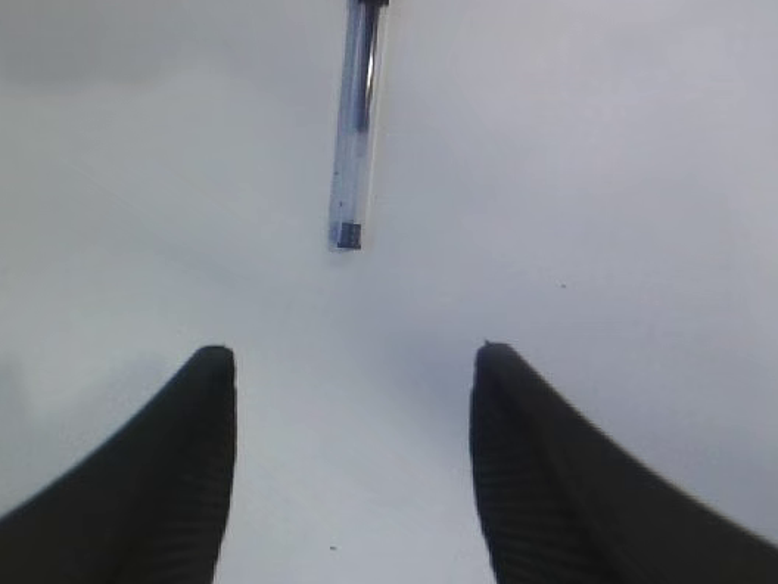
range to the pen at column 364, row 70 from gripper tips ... 15 cm.
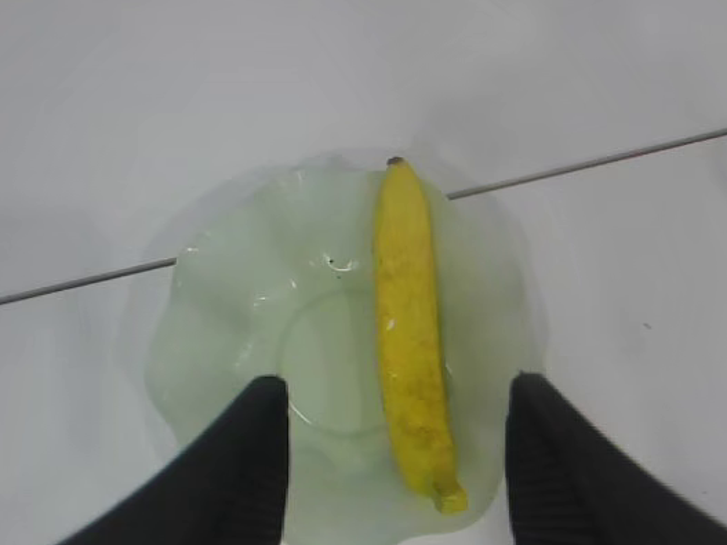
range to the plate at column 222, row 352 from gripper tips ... 30 cm.
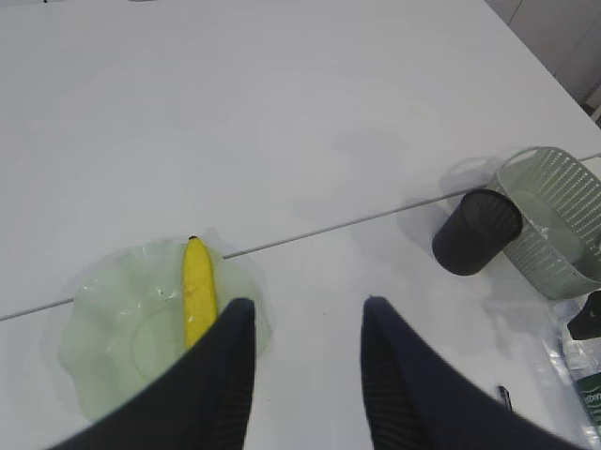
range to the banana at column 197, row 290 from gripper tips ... 44 cm.
